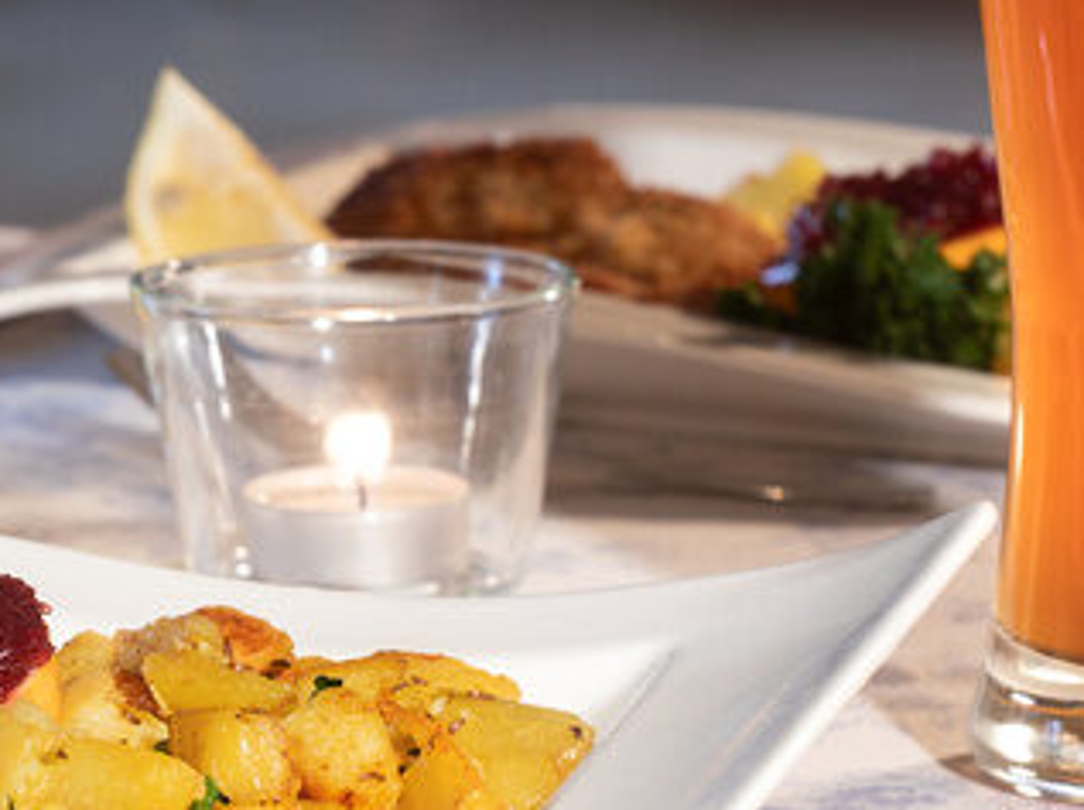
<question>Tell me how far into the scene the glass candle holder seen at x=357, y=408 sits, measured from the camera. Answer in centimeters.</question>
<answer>Looks like 99.0 centimeters.</answer>
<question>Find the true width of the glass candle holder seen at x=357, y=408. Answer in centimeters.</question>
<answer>That'd be about 7.2 centimeters.</answer>
